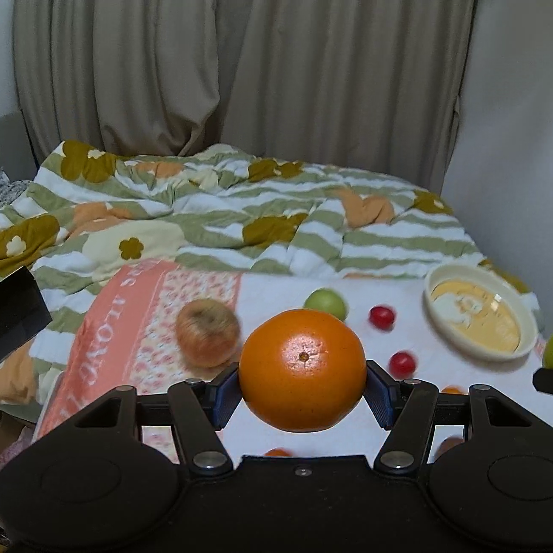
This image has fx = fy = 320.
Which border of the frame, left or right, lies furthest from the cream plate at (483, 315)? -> left
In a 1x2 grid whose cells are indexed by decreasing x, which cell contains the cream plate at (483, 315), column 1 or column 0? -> column 0
